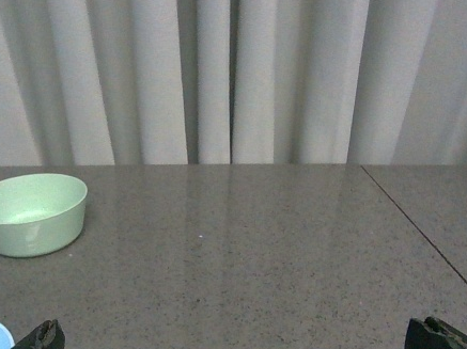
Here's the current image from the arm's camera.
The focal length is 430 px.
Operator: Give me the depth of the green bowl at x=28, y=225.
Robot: ~14.8 inches
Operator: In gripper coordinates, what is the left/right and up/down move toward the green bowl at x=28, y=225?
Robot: Left by 6.0 inches, down by 4.5 inches
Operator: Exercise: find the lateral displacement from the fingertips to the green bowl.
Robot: Left by 6.0 inches
